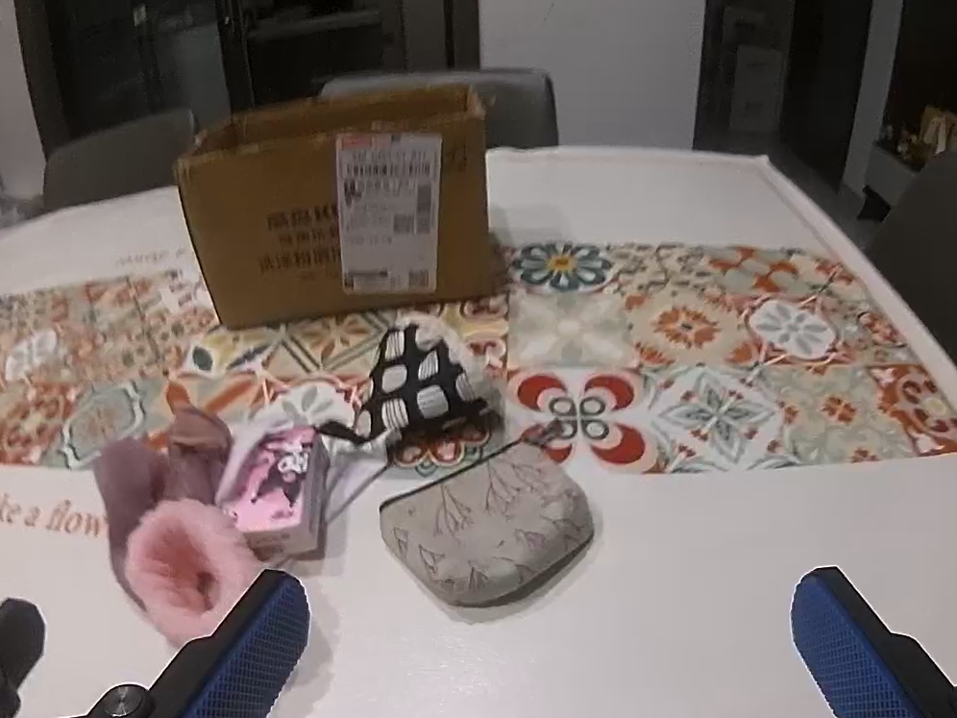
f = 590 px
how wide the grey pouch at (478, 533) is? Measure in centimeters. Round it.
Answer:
9 cm
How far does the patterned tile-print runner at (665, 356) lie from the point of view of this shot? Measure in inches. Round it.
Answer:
16 in
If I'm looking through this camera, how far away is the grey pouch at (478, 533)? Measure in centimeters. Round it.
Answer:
28 cm
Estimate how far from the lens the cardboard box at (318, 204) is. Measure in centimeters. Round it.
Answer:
38 cm
